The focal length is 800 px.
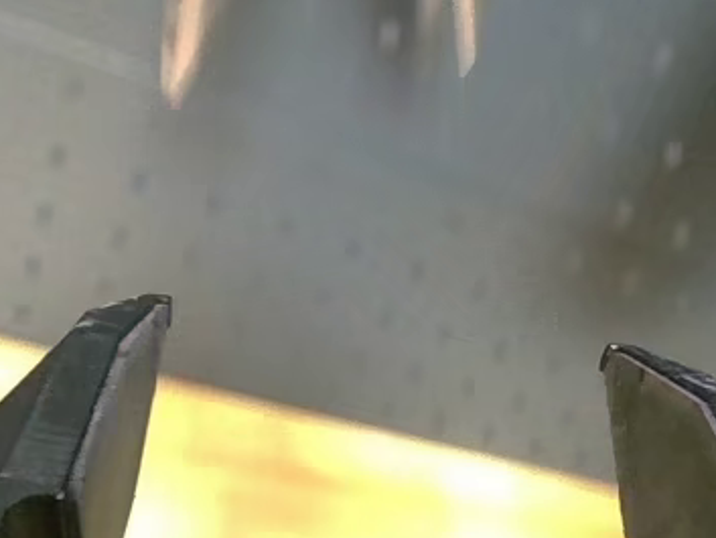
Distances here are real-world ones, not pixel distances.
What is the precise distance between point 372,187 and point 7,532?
7.22 inches

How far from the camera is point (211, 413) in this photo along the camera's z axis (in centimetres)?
30.2

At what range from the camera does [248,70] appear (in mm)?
216

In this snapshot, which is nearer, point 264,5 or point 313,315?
point 264,5

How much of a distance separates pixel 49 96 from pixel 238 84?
0.05 m

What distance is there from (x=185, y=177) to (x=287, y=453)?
0.12 m

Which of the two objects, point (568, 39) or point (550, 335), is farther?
point (550, 335)

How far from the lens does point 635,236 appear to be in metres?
0.27

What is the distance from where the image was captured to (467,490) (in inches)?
12.48

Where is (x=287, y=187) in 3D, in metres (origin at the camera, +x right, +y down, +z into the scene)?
(-0.022, -0.024, 0.243)

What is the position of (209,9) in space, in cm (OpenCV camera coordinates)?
(-3.8, -6.5, 20.4)

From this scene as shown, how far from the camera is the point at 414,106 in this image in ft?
0.75

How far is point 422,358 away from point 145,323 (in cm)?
20.0

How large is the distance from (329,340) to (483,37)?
12.2 centimetres

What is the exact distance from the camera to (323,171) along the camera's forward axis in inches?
9.46

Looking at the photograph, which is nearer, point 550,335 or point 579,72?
point 579,72

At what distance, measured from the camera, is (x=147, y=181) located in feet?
0.78

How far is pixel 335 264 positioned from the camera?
0.27 metres

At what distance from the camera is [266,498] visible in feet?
0.93

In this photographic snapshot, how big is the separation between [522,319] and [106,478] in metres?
0.22

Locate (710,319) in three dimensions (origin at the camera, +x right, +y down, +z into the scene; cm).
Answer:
(13.1, 1.9, 29.8)
